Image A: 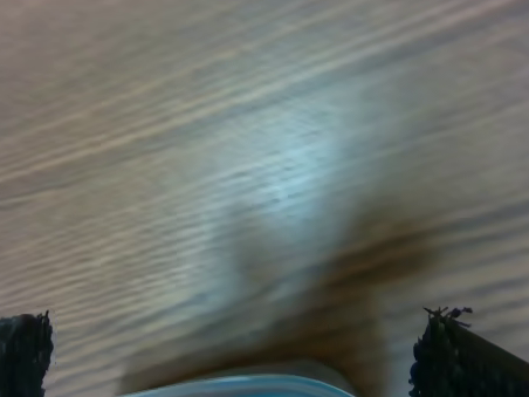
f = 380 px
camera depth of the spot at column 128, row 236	20.8 centimeters.
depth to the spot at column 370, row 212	18.6 centimeters.
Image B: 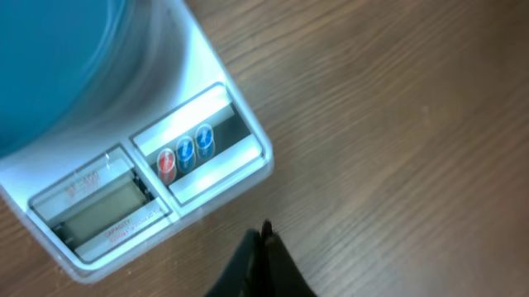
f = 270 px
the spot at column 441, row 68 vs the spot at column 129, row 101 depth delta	4.0 centimeters.
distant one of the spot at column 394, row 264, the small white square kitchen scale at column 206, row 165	The spot at column 394, row 264.
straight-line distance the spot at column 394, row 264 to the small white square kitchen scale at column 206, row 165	16.6 centimeters.
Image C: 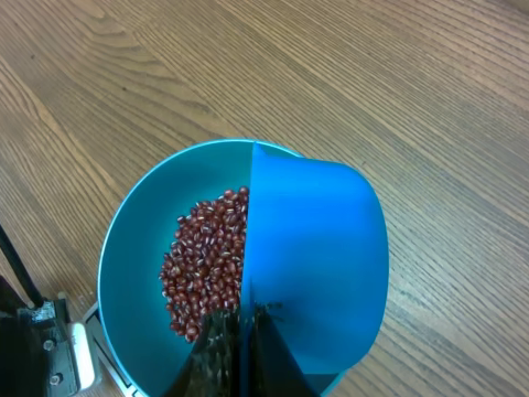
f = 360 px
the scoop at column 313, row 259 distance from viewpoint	10.0 centimeters.
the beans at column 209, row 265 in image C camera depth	25.6 centimeters.
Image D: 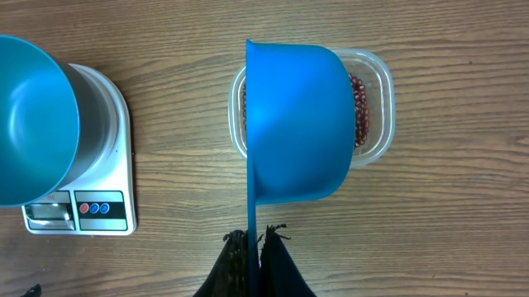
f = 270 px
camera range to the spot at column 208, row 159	34.7 centimeters.
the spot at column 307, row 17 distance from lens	32.7 centimeters.
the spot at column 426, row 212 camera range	32.5 centimeters.
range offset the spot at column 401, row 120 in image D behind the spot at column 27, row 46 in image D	6.7 centimeters.
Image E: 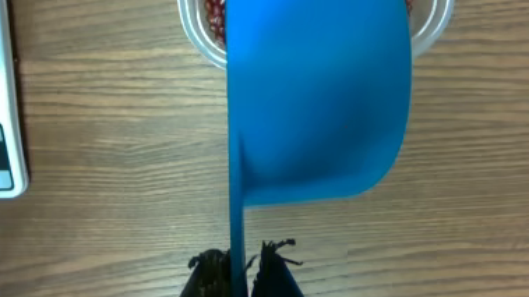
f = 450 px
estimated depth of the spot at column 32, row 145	35.7 centimeters.
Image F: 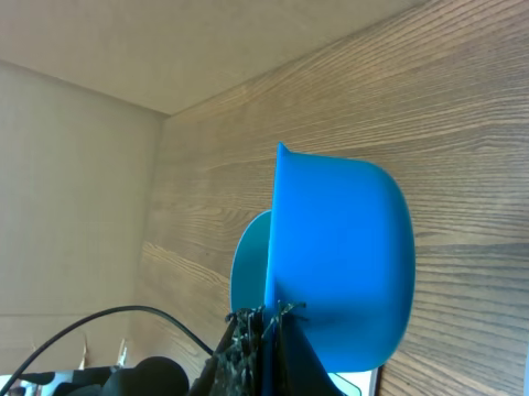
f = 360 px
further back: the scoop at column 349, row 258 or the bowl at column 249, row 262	The bowl.
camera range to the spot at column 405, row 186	37.3 centimeters.
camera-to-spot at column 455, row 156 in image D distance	31.9 centimeters.
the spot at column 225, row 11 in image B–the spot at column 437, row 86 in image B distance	16.7 centimeters.
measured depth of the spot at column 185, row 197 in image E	36.2 centimeters.
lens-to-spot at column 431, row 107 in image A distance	18.1 centimeters.
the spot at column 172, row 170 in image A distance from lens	20.3 centimeters.
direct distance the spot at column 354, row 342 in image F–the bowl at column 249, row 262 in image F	34.6 centimeters.
